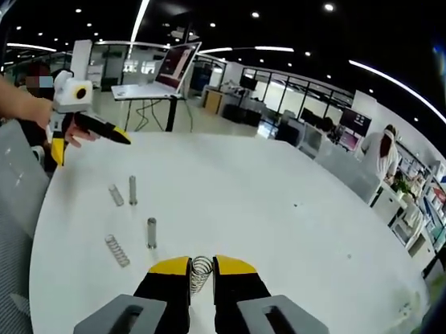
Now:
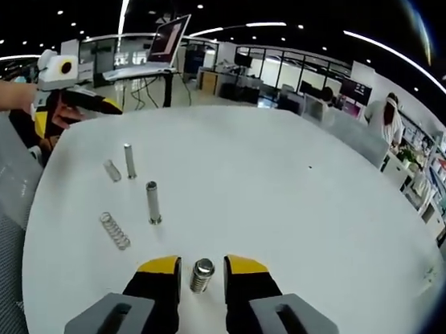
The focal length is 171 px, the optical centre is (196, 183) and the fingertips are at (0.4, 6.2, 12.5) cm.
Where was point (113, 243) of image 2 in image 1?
[115, 260]
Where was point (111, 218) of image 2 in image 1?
[114, 240]
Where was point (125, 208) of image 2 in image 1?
[126, 231]
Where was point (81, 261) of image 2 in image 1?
[87, 272]
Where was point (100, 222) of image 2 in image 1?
[104, 242]
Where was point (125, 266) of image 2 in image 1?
[125, 281]
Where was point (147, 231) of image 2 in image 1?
[144, 253]
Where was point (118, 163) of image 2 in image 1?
[121, 187]
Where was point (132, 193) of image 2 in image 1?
[132, 218]
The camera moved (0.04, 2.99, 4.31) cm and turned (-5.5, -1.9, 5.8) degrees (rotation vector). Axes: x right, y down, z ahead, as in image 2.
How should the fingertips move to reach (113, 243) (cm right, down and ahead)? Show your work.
Same point in image 1: (115, 260)
Lens distortion: too large to triangulate
Depth by eye ≈ 17.3 cm
Right of the camera ≈ -9.7 cm
Down from the camera ≈ 6.9 cm
Offset = (right, down, depth) - fingertips = (-9.7, 6.9, 17.3) - (0.4, 6.2, 12.5) = (-10.1, 0.7, 4.8) cm
Between the fingers? no
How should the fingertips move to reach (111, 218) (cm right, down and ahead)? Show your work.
Same point in image 1: (114, 240)
Lens distortion: too large to triangulate
Depth by eye ≈ 19.8 cm
Right of the camera ≈ -11.1 cm
Down from the camera ≈ 4.5 cm
Offset = (right, down, depth) - fingertips = (-11.1, 4.5, 19.8) - (0.4, 6.2, 12.5) = (-11.5, -1.7, 7.3) cm
Between the fingers? no
